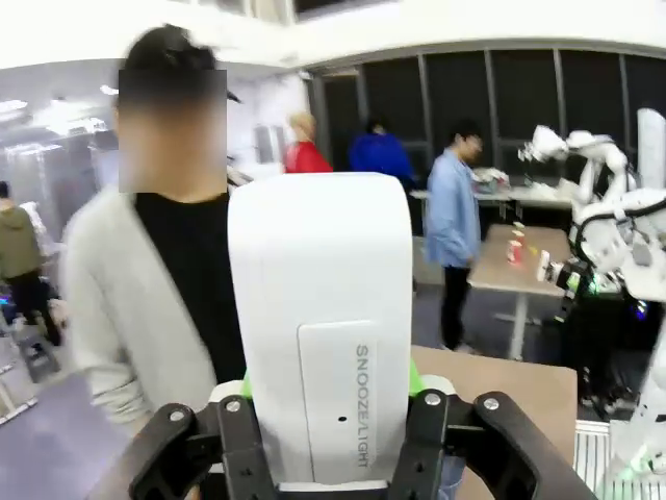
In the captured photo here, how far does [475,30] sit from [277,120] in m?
2.922

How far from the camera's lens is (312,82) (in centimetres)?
504.1

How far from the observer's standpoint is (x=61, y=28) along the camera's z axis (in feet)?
7.219

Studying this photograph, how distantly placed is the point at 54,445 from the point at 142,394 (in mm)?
2090

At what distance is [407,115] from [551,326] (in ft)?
10.554

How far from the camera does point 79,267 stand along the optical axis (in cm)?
49.7

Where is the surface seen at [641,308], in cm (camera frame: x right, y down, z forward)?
(221.6, 38.1, 204.1)

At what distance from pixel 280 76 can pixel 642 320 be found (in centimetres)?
515.2

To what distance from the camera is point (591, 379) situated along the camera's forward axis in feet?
5.759

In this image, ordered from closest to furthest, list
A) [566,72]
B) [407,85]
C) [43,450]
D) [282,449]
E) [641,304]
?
[282,449] → [43,450] → [641,304] → [566,72] → [407,85]

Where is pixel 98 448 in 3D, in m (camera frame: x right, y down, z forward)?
(-1.413, 1.162, 1.757)

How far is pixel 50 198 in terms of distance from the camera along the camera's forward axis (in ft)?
9.827

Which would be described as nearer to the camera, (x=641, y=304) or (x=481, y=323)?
(x=641, y=304)

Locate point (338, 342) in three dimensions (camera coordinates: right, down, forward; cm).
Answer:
(0.1, 2.1, 8.8)

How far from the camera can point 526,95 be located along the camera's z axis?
12.519ft

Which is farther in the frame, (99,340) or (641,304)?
(641,304)

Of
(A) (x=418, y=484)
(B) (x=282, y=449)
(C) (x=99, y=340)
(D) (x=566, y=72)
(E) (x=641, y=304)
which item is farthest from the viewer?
(D) (x=566, y=72)

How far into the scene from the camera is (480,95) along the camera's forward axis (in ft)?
13.406

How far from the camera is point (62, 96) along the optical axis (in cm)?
284.0

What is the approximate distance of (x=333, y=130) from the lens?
5221 millimetres

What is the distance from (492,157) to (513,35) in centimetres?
155.5

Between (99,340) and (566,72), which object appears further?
(566,72)

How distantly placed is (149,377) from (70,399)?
8.111ft
